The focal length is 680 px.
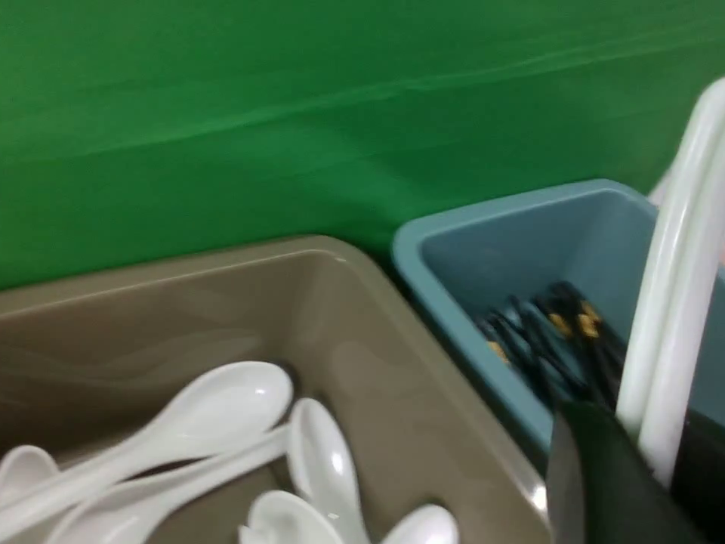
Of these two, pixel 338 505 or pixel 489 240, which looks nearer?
pixel 338 505

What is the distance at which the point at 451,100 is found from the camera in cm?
33.3

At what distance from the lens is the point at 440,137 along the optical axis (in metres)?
0.346

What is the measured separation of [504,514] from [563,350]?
0.197 meters

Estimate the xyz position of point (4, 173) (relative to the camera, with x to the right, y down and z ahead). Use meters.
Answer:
(-0.124, -0.034, 0.239)

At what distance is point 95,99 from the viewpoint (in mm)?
238

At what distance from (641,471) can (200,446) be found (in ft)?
0.840

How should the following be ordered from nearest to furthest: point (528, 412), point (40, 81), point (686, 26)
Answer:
point (40, 81) < point (528, 412) < point (686, 26)

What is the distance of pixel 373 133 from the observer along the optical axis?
0.319 metres

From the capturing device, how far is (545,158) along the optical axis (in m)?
0.409

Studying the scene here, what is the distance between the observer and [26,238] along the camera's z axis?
25.9 cm

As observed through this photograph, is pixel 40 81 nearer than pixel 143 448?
Yes

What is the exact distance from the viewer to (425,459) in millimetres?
313

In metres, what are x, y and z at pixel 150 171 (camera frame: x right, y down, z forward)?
(-0.083, -0.039, 0.269)

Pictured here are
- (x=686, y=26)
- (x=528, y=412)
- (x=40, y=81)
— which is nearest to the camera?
(x=40, y=81)

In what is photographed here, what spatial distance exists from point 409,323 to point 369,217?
65 millimetres

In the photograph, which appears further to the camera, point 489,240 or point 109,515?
point 489,240

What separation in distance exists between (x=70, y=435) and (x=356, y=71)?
211 millimetres

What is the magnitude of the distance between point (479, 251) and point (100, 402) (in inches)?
8.76

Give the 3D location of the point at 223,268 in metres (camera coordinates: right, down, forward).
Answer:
(-0.062, -0.002, 0.306)

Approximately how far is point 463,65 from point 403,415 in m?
0.167

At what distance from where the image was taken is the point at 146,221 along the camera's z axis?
0.283 m

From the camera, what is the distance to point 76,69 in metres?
0.228
